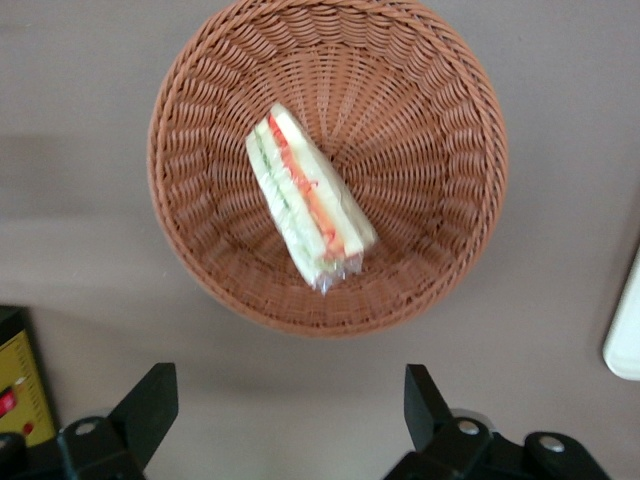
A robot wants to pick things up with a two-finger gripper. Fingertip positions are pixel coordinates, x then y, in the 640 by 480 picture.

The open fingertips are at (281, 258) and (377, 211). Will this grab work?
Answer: Yes

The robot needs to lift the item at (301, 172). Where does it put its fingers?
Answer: [[262, 222], [340, 162]]

